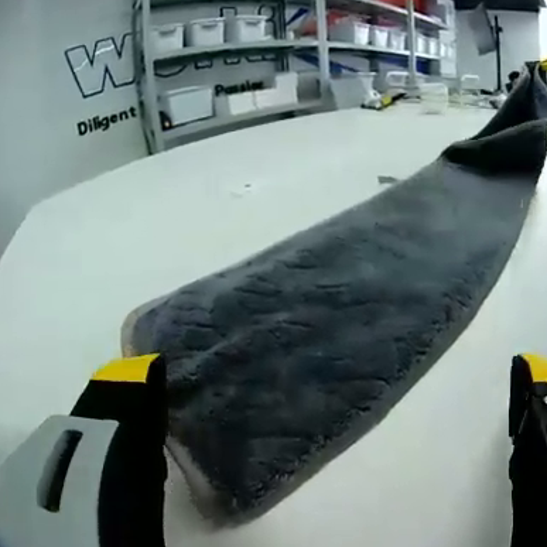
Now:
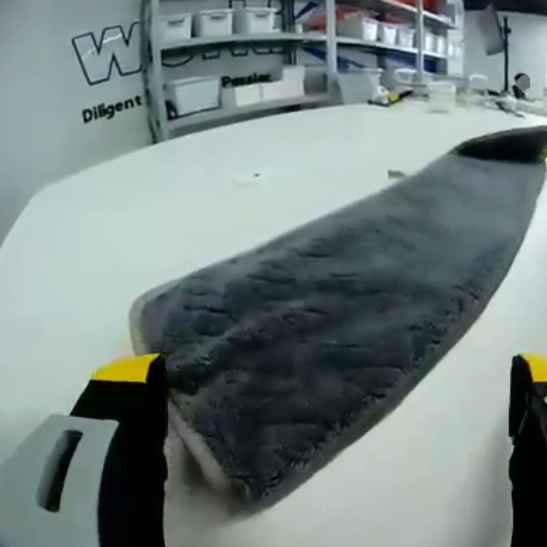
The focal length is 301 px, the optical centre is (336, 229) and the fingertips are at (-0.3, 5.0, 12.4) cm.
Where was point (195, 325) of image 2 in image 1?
[184, 340]
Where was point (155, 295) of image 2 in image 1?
[145, 310]
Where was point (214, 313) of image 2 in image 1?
[202, 328]
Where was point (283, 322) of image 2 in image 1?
[269, 336]
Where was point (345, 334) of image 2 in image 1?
[331, 346]
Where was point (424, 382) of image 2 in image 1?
[412, 392]
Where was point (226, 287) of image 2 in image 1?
[214, 302]
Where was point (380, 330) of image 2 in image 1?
[366, 341]
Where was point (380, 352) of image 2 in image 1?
[364, 364]
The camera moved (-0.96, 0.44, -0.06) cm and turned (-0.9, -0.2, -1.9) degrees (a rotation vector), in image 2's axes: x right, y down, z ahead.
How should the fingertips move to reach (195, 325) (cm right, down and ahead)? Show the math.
In image 1: (184, 340)
Lens distortion: too large to triangulate
Estimated depth ≈ 15.8 cm
Right of the camera ≈ -8.4 cm
Down from the camera ≈ 5.7 cm
Offset = (right, down, depth) − fingertips = (-8.4, 5.7, 15.8) − (-0.3, 5.0, 12.4) = (-8.1, 0.7, 3.4) cm
Between the fingers? no
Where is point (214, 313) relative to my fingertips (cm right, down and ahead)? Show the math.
In image 1: (202, 328)
Lens distortion: too large to triangulate
Estimated depth ≈ 16.8 cm
Right of the camera ≈ -7.5 cm
Down from the camera ≈ 5.1 cm
Offset = (right, down, depth) − fingertips = (-7.5, 5.1, 16.8) − (-0.3, 5.0, 12.4) = (-7.2, 0.1, 4.4) cm
Between the fingers? no
